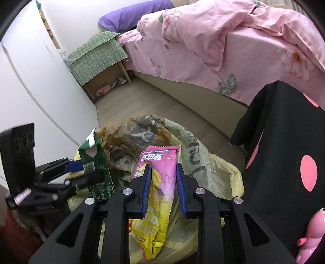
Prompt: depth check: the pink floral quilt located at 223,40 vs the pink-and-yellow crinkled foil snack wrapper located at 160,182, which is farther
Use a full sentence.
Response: Comparing the pink floral quilt located at 223,40 with the pink-and-yellow crinkled foil snack wrapper located at 160,182, the object at greater depth is the pink floral quilt.

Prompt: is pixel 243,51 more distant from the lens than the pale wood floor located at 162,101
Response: no

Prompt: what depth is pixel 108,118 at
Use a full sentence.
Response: Measured from the camera, pixel 108,118 is 46.6 inches away.

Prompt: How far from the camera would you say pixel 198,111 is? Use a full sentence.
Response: From the lens, pixel 198,111 is about 29.5 inches away.

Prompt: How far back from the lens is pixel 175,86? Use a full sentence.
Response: Pixel 175,86 sits 31.7 inches from the camera.

